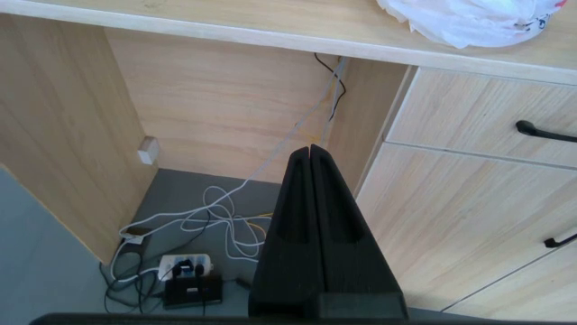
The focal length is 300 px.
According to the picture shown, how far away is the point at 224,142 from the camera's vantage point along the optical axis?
3.917 ft

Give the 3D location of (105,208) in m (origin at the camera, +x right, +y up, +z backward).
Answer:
(-0.635, -0.137, -1.022)

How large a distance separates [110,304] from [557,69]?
1270mm

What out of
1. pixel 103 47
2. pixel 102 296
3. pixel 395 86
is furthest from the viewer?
pixel 102 296

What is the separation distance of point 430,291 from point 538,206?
481mm

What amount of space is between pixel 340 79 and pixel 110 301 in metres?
1.05

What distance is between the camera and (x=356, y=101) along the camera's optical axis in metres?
0.68

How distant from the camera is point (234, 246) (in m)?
1.17

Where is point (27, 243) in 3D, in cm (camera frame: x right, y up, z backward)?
(-98.7, -28.1, -111.7)

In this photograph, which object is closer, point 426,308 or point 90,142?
point 90,142

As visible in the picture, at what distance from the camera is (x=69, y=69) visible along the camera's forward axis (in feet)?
2.59

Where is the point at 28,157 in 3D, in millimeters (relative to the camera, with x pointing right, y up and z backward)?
(-626, 26, -709)

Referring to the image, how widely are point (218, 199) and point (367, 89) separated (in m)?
0.88

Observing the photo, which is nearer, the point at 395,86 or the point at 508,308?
the point at 395,86

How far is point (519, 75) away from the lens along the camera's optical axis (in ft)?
1.12

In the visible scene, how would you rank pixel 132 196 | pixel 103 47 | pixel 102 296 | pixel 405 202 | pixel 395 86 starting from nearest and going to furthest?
pixel 395 86
pixel 405 202
pixel 103 47
pixel 102 296
pixel 132 196

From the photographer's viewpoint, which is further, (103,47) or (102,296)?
(102,296)

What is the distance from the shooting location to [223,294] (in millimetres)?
1058

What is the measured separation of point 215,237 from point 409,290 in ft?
2.36

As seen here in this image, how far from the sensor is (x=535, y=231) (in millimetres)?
589

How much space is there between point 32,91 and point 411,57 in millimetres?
823

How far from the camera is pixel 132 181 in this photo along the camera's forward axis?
115.7cm

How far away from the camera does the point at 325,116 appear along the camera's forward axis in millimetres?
1036
